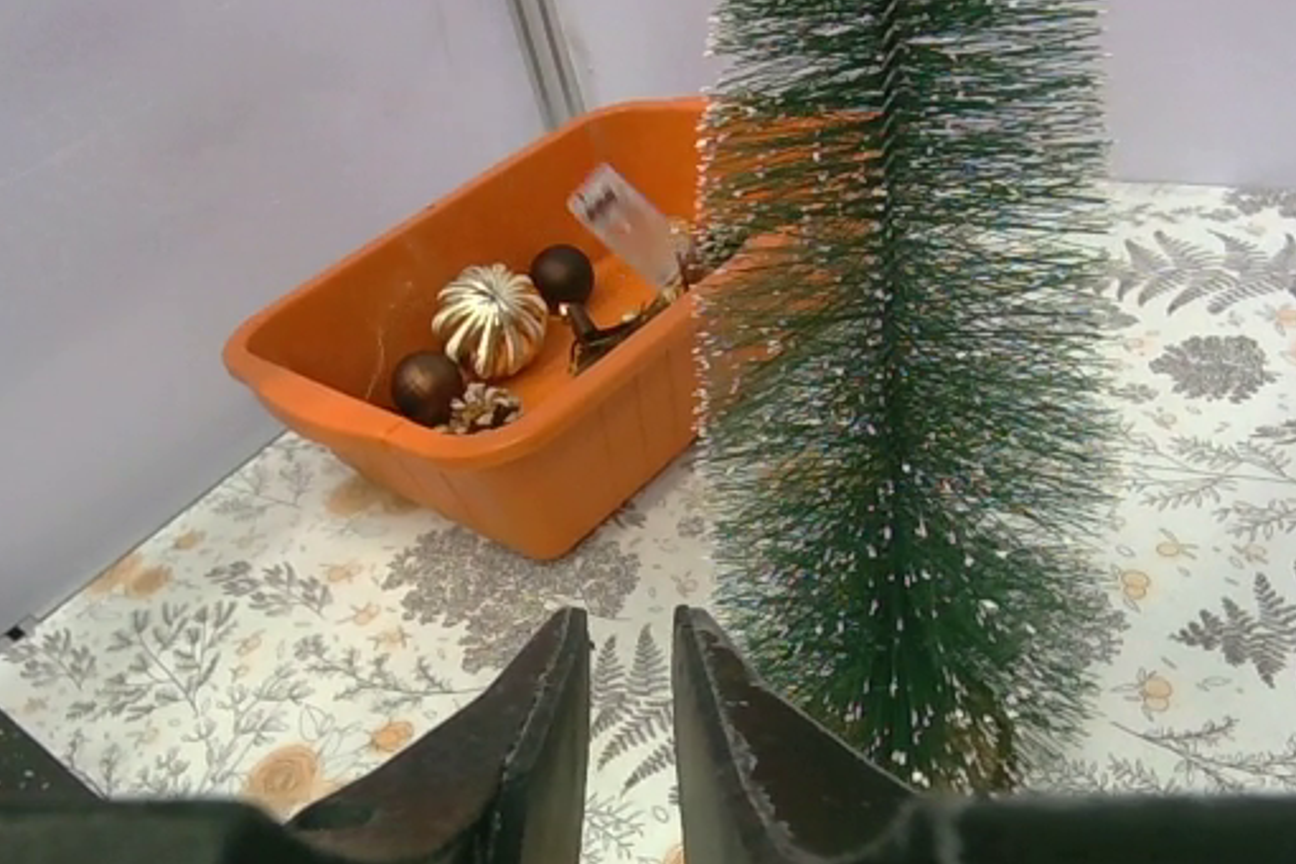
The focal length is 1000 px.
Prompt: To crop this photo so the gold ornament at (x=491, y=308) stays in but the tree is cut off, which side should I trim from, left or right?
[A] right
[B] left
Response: [A]

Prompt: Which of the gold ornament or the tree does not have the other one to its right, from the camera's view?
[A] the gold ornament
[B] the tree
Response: [B]

